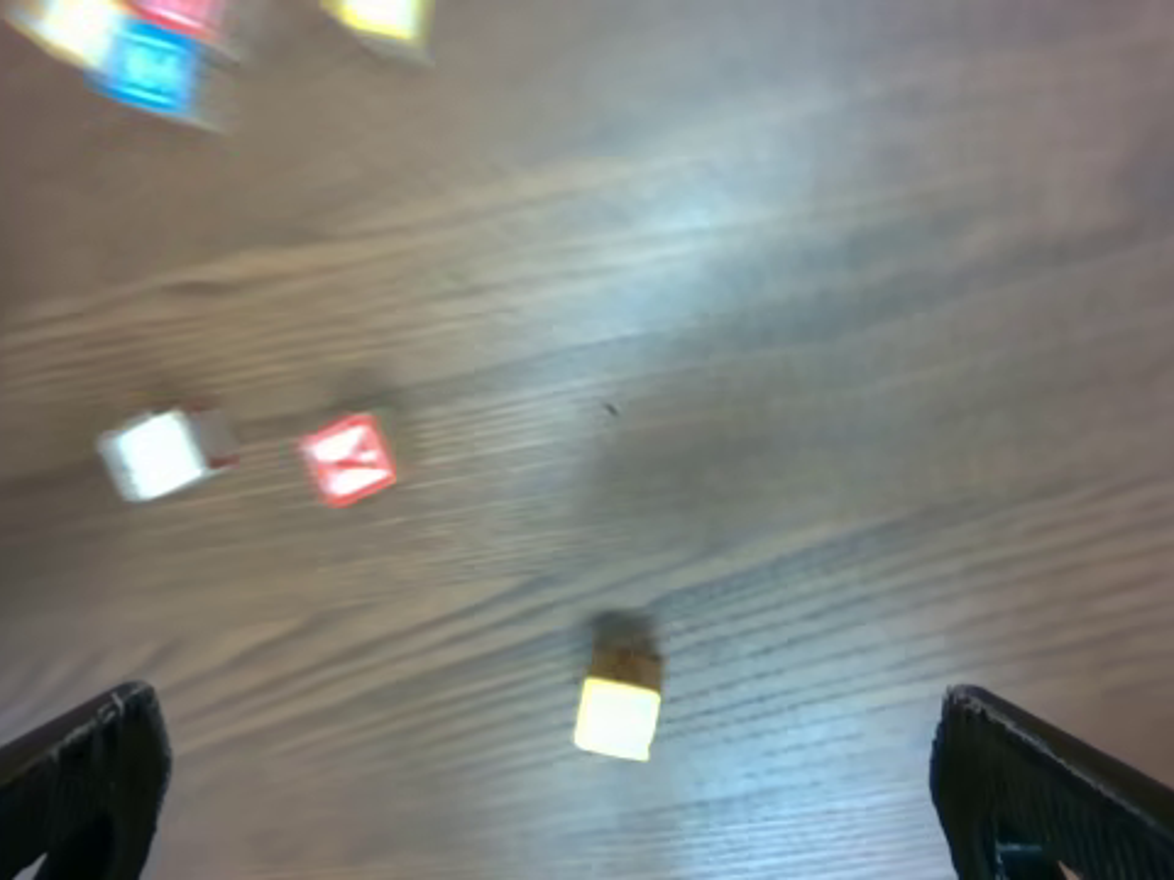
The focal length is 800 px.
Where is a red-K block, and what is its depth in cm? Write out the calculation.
Position in the image: (348, 455)
Endpoints: (315, 476), (386, 443)
Apparent span = √((386 − 315)² + (476 − 443)²) = 78 px
Physical span ≈ 3.2 cm
Depth = focal length × physical span / apparent span = 800 × 3.2 / 78 = 32.8 cm
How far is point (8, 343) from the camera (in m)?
0.371
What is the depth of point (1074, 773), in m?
0.071
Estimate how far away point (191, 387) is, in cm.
35.7
